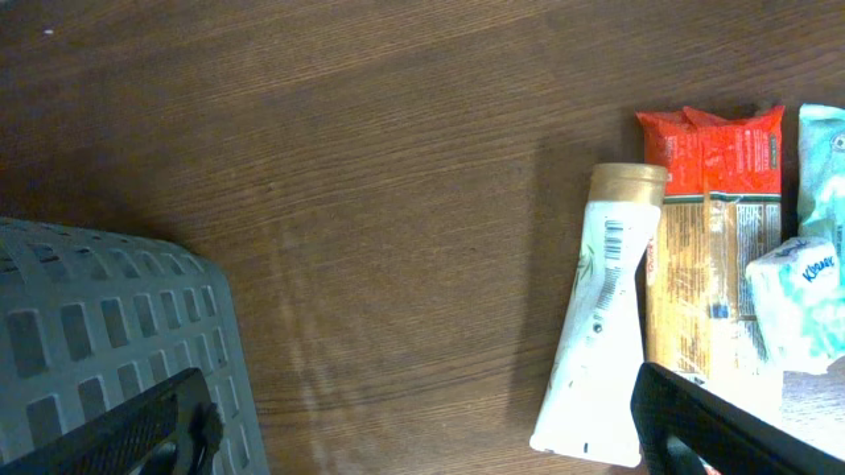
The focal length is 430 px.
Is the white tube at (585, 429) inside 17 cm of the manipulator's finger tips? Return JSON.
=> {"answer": false}
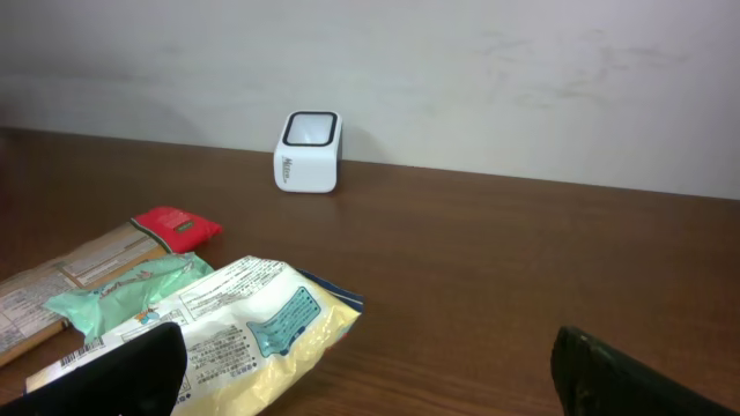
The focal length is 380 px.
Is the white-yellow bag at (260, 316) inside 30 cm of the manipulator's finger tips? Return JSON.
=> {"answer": true}
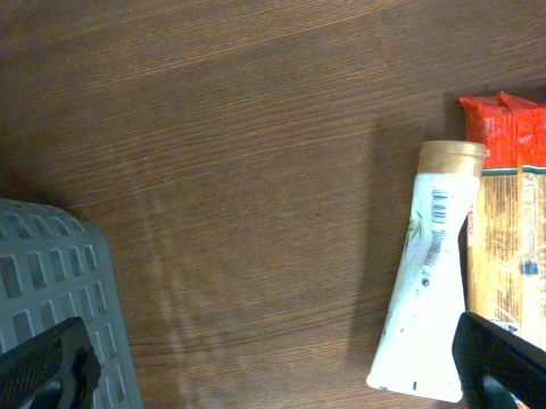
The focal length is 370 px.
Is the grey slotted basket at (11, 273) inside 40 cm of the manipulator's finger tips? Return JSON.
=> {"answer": true}
